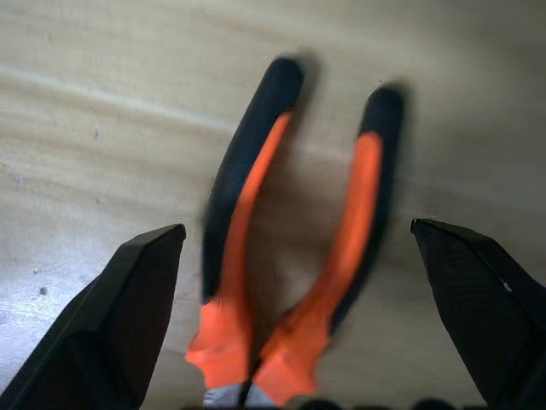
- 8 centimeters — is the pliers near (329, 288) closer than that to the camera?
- no
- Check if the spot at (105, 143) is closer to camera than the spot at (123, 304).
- no
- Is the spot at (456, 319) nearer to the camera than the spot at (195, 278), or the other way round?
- the spot at (456, 319)
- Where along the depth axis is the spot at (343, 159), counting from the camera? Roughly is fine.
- ~11 centimeters
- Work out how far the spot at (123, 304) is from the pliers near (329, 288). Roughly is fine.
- ~6 centimeters
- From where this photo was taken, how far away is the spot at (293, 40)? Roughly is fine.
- ~11 centimeters
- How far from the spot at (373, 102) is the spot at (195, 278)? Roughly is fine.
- ~8 centimeters
